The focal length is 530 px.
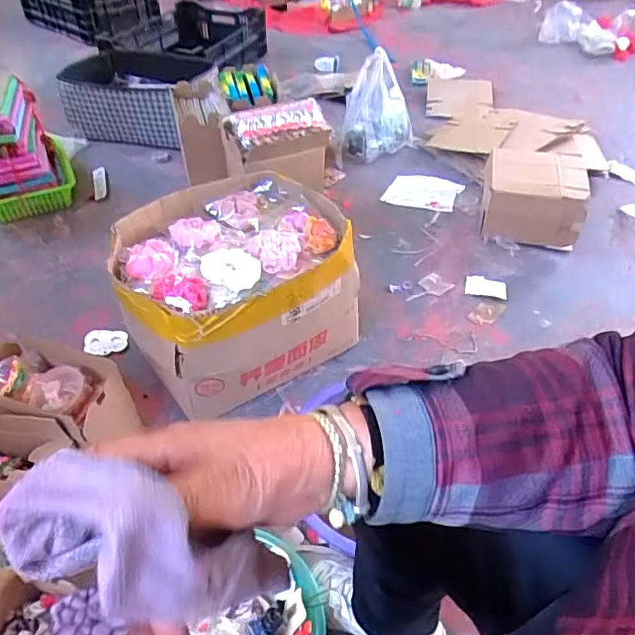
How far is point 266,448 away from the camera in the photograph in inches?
9.82

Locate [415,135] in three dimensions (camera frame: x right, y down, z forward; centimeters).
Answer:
(32.0, -59.4, 171.7)

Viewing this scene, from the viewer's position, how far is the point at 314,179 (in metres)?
1.530

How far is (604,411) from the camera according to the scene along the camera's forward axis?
1.002 ft

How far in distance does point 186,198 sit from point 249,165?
0.381 m

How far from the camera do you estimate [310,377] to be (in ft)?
3.339

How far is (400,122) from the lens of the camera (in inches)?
66.90

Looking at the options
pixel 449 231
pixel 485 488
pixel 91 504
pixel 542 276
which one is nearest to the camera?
pixel 91 504

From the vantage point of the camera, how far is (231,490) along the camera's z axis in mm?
231

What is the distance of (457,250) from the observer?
131.5cm

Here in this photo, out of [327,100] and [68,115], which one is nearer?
[68,115]

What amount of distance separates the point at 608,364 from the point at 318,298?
0.579m

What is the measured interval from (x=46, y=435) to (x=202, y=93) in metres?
1.234

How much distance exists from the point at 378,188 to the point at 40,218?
949 millimetres

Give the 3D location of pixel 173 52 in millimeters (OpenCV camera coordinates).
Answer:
(-542, -998, 1981)

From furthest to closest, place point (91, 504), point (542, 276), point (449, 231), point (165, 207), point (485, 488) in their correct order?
point (449, 231), point (542, 276), point (165, 207), point (485, 488), point (91, 504)

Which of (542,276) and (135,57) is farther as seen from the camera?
(135,57)

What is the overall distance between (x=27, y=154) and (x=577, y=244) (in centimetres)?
141.6

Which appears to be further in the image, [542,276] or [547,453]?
[542,276]

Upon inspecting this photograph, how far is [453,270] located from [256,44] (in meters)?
1.756

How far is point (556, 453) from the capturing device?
28.9 centimetres

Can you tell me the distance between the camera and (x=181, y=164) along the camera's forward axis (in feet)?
5.515

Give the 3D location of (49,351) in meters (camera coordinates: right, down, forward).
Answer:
(-0.443, 0.056, 0.868)
